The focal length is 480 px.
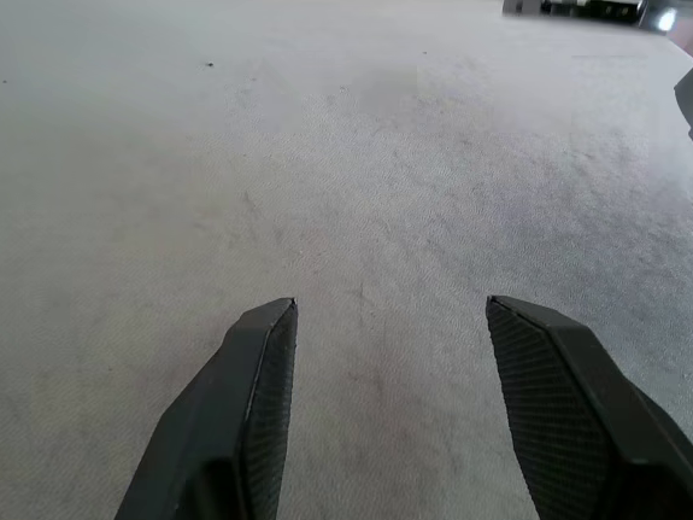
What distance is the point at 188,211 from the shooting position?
0.472 ft

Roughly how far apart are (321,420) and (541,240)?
4.51 inches

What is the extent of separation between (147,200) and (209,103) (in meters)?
0.06

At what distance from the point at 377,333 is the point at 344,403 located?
0.03 meters

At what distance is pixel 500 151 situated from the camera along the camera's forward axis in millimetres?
217

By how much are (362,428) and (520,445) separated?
0.04 m

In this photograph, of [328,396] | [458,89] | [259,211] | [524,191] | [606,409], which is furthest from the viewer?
[458,89]

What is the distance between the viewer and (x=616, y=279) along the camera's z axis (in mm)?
171

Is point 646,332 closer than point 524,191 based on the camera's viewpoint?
Yes

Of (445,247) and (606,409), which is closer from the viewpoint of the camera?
(606,409)

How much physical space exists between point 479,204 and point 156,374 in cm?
13.1

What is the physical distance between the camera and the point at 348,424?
106 mm

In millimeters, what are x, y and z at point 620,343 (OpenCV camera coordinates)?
(85, 26, 147)

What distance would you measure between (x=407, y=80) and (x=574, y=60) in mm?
152

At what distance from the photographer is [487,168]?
0.20m

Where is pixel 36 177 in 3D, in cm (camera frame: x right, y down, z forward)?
(-9.0, -2.4, 13.6)

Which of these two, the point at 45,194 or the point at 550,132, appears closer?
the point at 45,194

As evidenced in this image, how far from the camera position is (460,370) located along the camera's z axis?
0.13m

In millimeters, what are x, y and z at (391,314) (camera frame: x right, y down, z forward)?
(13, 16, 136)

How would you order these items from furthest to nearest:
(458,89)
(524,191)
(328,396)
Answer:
(458,89) → (524,191) → (328,396)

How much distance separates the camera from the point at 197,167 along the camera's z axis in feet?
0.52

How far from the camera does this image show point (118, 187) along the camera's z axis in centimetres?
14.3

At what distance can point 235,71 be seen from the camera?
0.20 meters
